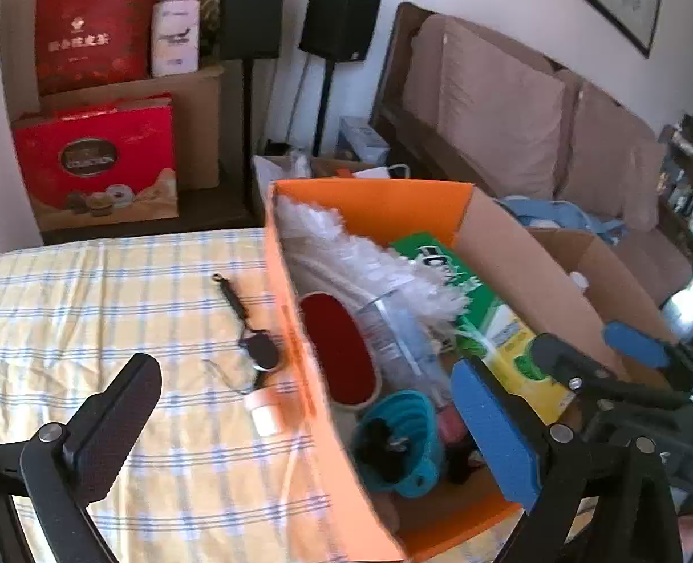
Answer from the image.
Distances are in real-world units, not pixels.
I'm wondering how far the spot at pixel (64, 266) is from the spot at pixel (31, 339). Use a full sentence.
The straight-line distance between the spot at pixel (31, 339) and the spot at pixel (64, 266) is 9.0 cm.

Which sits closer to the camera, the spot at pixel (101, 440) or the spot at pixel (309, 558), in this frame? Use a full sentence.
Weighing the spot at pixel (101, 440) against the spot at pixel (309, 558) for camera distance, the nearer is the spot at pixel (101, 440).

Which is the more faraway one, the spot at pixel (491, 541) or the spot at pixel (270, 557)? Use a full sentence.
Ranking the spot at pixel (491, 541) and the spot at pixel (270, 557) by depth, the farther comes out as the spot at pixel (491, 541).

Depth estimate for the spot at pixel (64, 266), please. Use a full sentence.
The distance between the lens and the spot at pixel (64, 266) is 26.7 cm.

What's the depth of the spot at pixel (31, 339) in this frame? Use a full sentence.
The camera is separated from the spot at pixel (31, 339) by 20.7 cm.

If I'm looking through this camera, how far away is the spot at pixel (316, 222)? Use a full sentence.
The camera sees the spot at pixel (316, 222) at a depth of 27.7 cm.

